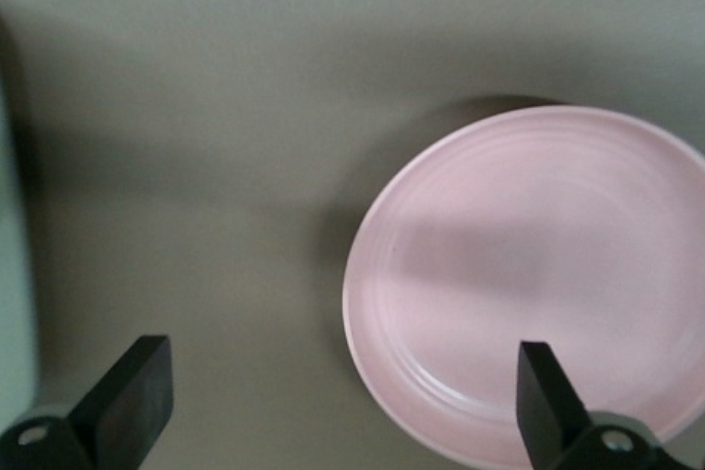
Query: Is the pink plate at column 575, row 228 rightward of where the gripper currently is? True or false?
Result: True
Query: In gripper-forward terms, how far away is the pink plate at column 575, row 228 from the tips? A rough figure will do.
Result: 0.13 m
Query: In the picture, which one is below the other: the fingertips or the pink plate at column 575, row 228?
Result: The fingertips
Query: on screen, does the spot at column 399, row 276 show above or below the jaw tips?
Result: Above
